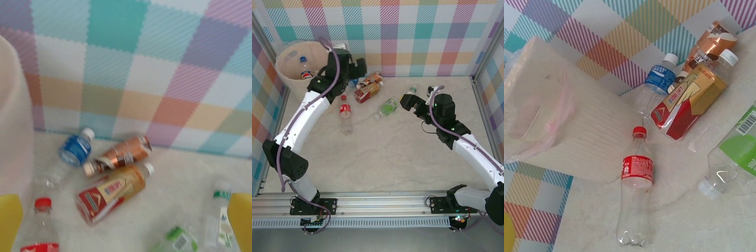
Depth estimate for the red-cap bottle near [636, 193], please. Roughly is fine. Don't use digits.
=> Forty-eight centimetres.
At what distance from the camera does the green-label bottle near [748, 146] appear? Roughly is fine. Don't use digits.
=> Thirty-one centimetres.
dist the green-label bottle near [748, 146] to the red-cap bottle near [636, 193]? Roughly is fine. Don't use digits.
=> Twenty-four centimetres.
